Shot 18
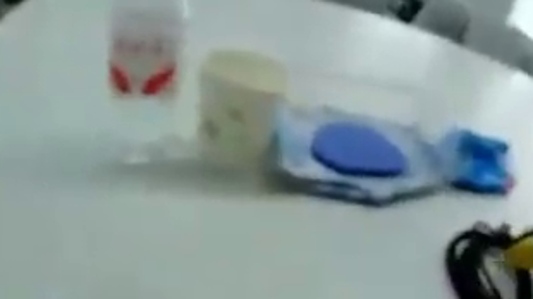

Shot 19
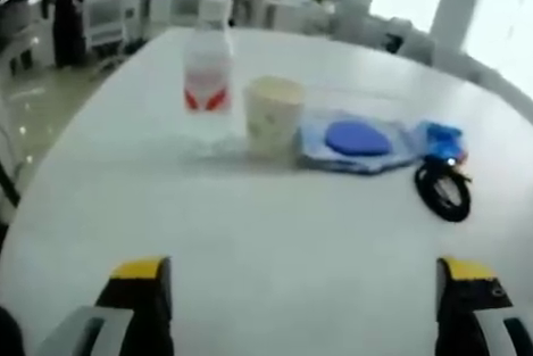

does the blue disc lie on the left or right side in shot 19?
Right

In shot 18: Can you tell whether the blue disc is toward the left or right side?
Right

